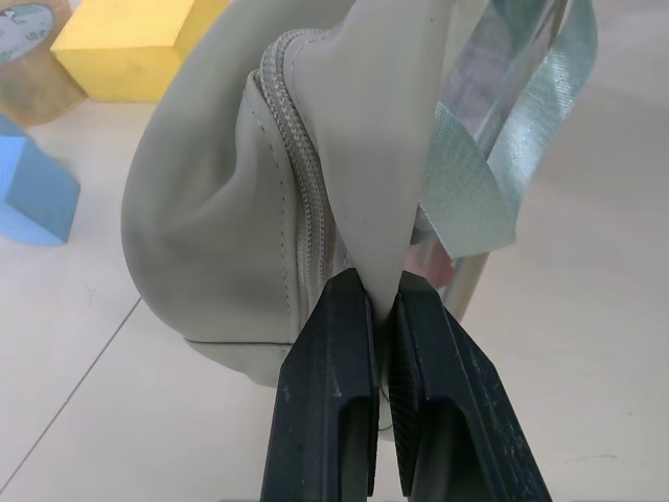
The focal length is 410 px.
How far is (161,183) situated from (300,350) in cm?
6.0

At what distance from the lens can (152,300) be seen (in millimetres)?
117

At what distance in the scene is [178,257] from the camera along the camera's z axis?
0.106 metres

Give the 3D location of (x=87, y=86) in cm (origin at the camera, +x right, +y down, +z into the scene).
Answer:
(-19.1, -12.9, 31.2)

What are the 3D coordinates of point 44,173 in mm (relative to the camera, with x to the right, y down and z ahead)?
(-184, -51, 256)

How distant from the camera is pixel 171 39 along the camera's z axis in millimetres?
268

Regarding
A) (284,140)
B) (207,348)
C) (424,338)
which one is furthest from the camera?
(207,348)

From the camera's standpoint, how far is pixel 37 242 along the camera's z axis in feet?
0.866

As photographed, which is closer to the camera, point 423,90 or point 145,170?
point 423,90

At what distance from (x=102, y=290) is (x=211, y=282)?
178mm

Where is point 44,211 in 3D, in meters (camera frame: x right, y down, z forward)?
(-0.182, -0.026, 0.253)

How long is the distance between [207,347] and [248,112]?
0.263ft

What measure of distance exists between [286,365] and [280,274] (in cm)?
4.5

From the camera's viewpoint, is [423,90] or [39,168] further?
[39,168]

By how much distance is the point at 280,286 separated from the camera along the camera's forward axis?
0.110 m

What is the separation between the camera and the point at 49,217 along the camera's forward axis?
256mm

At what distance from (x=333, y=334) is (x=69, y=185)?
0.923 ft

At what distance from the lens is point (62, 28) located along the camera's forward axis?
304 millimetres

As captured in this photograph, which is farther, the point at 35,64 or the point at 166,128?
the point at 35,64

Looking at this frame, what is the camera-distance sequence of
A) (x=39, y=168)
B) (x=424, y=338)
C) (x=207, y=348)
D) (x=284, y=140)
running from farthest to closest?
(x=39, y=168)
(x=207, y=348)
(x=284, y=140)
(x=424, y=338)

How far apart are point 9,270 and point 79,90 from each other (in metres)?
0.151

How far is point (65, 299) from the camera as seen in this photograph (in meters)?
0.252

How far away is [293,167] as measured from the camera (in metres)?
0.092
